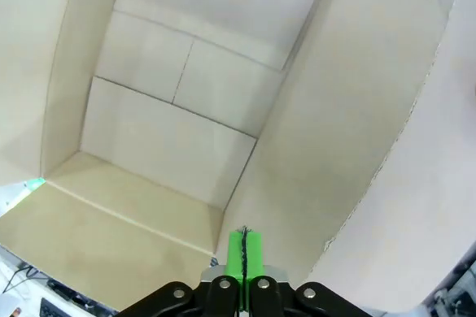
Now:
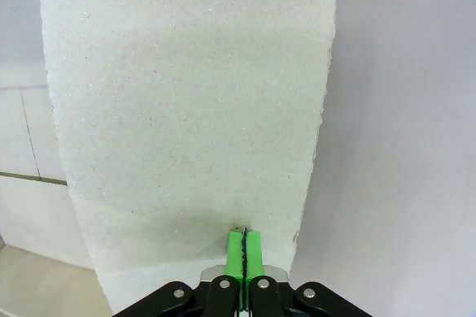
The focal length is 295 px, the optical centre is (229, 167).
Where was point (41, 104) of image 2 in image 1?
[208, 55]
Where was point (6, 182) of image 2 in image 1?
[132, 97]
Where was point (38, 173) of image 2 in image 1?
[172, 100]
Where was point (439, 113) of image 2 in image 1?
[425, 146]
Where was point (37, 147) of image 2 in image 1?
[185, 81]
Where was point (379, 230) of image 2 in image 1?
[376, 206]
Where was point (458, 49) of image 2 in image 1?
[444, 116]
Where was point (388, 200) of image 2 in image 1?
[386, 187]
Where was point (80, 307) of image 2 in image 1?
[161, 211]
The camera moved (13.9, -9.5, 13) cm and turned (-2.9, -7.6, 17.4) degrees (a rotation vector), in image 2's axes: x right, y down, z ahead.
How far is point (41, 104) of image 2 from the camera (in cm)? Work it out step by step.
Match in image 1: (208, 55)
Lens distortion: too large to triangulate
Depth by eye ≈ 21.5 cm
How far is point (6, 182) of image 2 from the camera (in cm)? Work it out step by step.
Match in image 1: (132, 97)
Lens distortion: too large to triangulate
Depth by eye ≈ 25.9 cm
